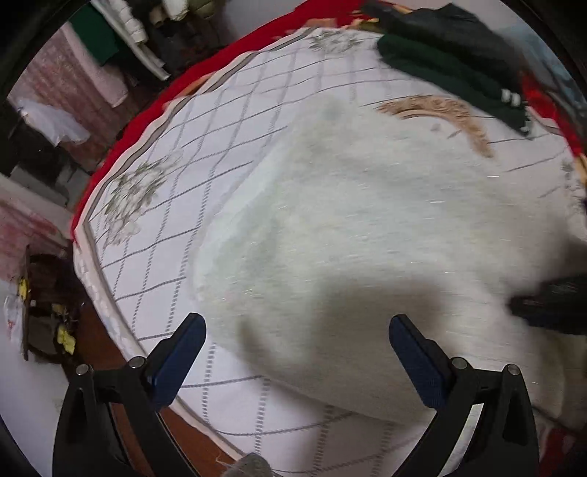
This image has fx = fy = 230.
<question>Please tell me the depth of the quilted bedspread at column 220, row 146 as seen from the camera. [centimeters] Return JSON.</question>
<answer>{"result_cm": 28.8}</answer>
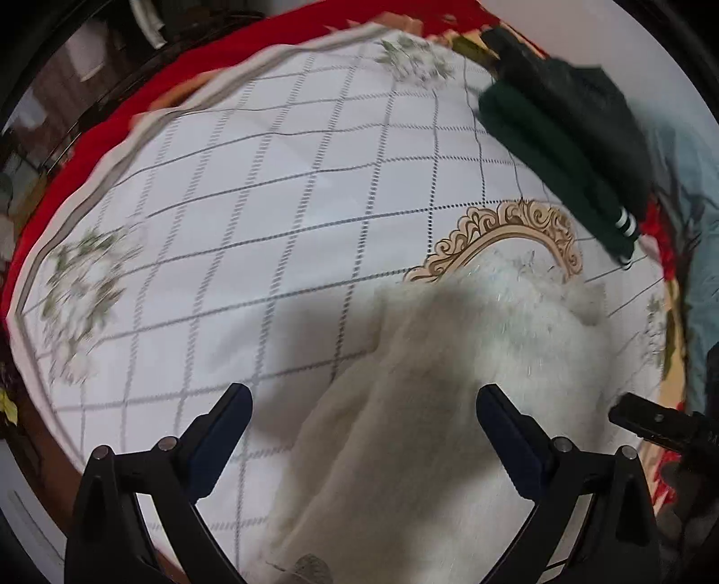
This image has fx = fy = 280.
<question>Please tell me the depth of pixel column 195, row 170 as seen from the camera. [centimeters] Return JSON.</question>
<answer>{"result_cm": 25.6}</answer>
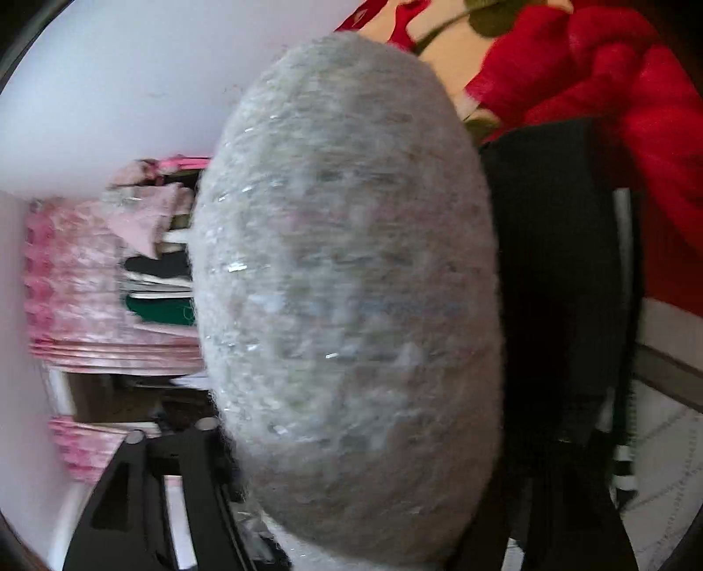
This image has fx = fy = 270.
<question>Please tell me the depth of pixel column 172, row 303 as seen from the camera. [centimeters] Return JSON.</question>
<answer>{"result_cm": 139.2}</answer>
